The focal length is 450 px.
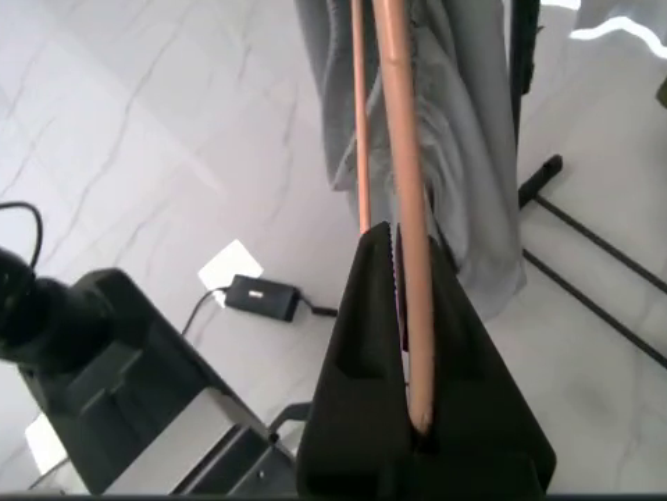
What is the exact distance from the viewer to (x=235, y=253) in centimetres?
143.1

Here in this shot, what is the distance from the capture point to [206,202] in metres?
1.54

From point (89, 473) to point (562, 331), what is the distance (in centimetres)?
99.1

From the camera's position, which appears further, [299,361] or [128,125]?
[128,125]

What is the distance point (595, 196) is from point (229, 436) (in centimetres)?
111.2

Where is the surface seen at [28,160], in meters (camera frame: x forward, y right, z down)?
(1.878, -1.234, -0.366)

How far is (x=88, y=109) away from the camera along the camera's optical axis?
191.2 centimetres

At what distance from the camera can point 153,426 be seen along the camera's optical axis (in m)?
0.46

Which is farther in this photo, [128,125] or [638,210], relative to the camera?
[128,125]

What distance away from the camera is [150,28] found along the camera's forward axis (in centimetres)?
202.8

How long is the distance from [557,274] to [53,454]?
155.2 cm

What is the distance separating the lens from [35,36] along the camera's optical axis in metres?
2.25

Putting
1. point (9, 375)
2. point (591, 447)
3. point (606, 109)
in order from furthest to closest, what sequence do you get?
point (9, 375), point (606, 109), point (591, 447)

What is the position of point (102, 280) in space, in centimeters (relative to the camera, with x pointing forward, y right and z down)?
(53.0, -26.4, 3.3)

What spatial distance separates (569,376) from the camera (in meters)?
1.01

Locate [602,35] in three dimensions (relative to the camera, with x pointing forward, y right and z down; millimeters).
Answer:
(1315, 828, -660)

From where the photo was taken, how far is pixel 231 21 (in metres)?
1.90

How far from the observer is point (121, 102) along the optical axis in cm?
187.2

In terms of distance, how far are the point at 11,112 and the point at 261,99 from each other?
4.040 feet

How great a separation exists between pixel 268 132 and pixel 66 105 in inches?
39.89

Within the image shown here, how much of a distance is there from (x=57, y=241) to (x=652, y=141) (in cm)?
193.0

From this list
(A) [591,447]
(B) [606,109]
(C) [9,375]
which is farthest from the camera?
(C) [9,375]

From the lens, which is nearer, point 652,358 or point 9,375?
point 652,358
